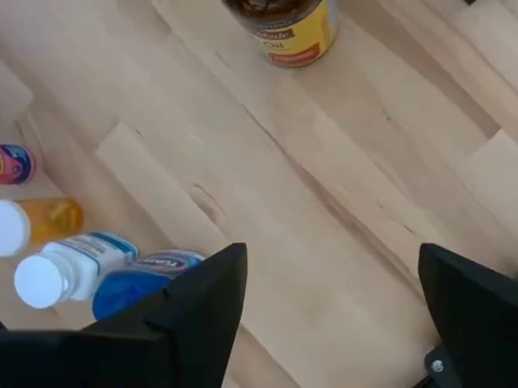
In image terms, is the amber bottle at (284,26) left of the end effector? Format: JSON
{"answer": true}
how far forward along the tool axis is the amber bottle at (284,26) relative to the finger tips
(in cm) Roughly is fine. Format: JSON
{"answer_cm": 14}
